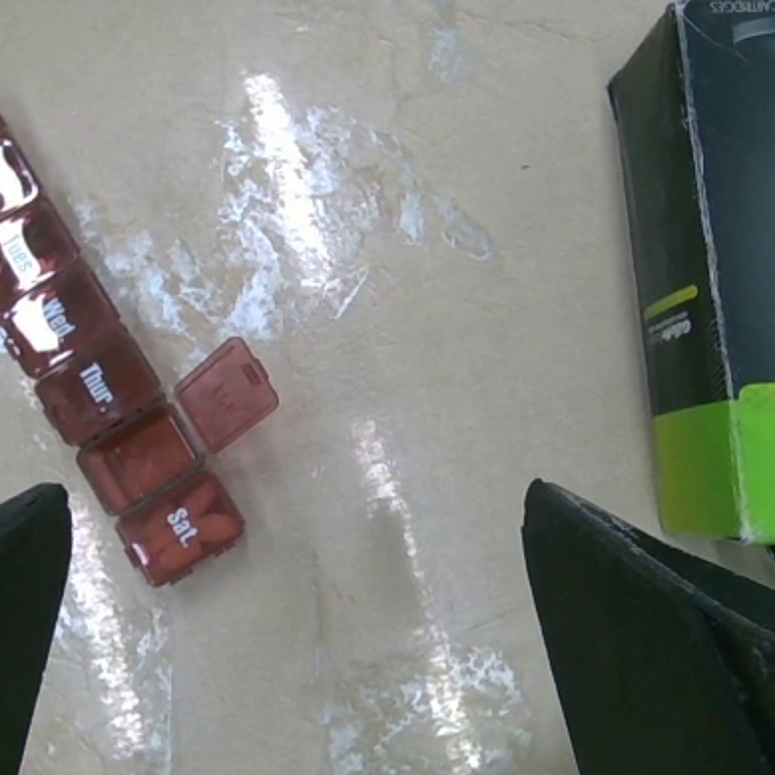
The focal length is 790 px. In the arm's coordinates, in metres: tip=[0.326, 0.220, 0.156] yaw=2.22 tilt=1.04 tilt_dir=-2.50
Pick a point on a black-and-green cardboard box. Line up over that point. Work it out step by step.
Black-and-green cardboard box: at (772, 110)
Where the gripper would land: (295, 517)
Gap right in the image ~ 0.157 m
Gap up in the image ~ 0.132 m
Image right, in the arm's axes = (cos(yaw), sin(yaw)) = (cos(2.22), sin(2.22)) = (-0.605, 0.797)
Image up, in the arm's axes = (-sin(yaw), cos(yaw)) = (-0.797, -0.605)
Move = gap right * image right + gap up * image up = 0.157 * (-0.605, 0.797) + 0.132 * (-0.797, -0.605) = (-0.200, 0.045) m
Target = tip + move = (0.326, 0.220) + (-0.200, 0.045) = (0.126, 0.265) m
Length of the move = sqrt((-0.200)**2 + 0.045**2) = 0.205 m
Lined up already (within 0.02 m)? 0.205 >= 0.02, so no
